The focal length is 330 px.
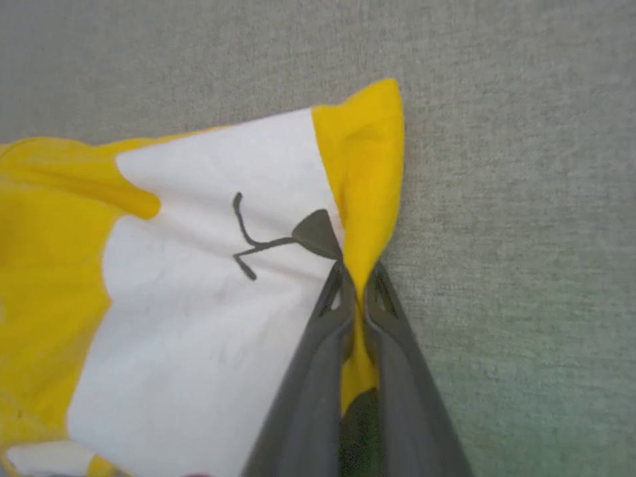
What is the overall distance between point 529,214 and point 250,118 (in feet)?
0.31

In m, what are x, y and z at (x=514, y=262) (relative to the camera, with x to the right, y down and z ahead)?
(0.051, 0.006, 0.080)

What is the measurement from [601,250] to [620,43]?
5.5 centimetres

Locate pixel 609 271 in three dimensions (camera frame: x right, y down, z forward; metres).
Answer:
(0.070, 0.008, 0.071)

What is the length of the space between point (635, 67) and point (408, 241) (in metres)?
0.07

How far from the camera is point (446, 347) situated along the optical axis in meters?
0.09

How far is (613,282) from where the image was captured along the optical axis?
0.233 ft

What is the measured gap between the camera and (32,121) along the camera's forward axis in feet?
0.59

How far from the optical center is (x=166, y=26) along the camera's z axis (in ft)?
0.48

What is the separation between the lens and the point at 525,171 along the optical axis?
3.17 inches

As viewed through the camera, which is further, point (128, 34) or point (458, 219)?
point (128, 34)

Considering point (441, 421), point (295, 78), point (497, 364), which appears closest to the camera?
point (441, 421)

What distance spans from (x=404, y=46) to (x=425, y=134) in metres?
0.03

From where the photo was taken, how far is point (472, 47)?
0.295 ft

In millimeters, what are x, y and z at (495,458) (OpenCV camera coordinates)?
(46, 57, 79)

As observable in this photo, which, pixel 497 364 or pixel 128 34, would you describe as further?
pixel 128 34

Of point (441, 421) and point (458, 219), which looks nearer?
point (441, 421)

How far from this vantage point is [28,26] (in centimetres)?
20.6

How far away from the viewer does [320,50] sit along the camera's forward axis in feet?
0.36

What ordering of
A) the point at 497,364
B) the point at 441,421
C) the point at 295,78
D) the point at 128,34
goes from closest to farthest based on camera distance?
the point at 441,421, the point at 497,364, the point at 295,78, the point at 128,34

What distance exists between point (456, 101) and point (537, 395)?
8.1 centimetres

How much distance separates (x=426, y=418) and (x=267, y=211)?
0.240ft

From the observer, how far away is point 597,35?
0.253 ft
